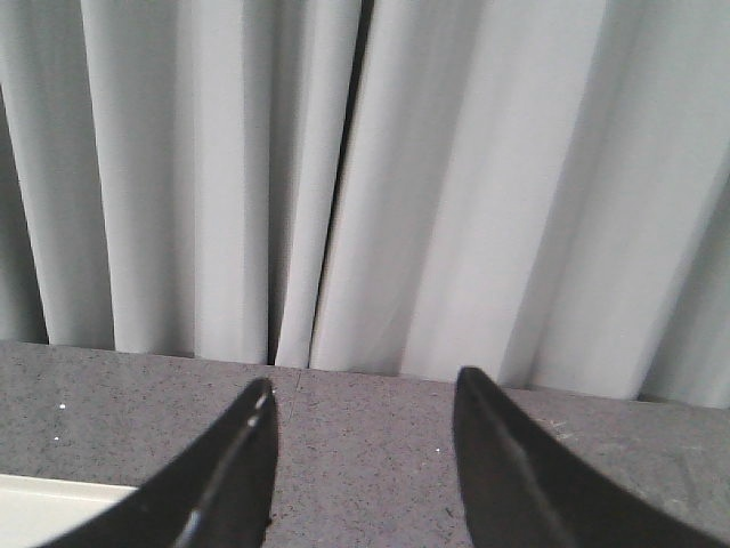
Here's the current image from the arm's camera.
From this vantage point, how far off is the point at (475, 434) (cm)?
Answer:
About 9.5 cm.
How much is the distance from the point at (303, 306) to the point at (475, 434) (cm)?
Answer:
It's about 57.0 cm.
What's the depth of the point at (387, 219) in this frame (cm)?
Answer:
Somewhere near 61.7 cm.
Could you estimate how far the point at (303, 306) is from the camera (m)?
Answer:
It's 0.658 m away.
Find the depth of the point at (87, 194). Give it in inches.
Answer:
Depth: 25.2 in.
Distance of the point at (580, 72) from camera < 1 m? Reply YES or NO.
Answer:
YES
